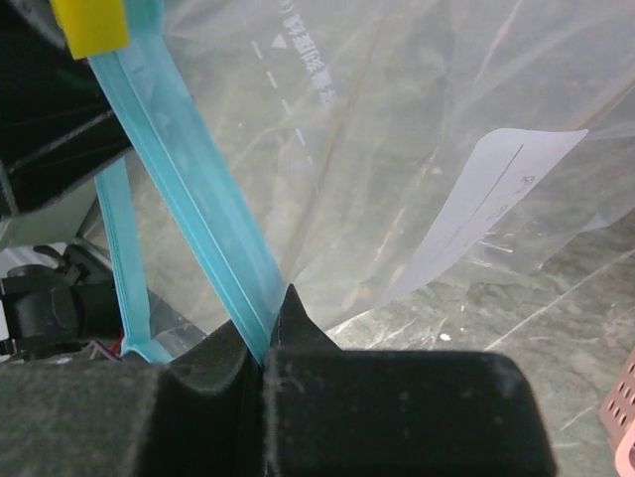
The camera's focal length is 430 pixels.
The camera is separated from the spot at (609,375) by 33.2 cm.
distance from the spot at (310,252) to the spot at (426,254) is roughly 10.8 cm
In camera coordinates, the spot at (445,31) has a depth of 38.1 cm.
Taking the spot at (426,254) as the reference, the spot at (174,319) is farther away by 8.9 cm.
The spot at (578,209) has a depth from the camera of 34.2 cm.
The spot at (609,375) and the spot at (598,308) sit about 4.9 cm from each other.
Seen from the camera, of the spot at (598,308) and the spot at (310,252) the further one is the spot at (310,252).
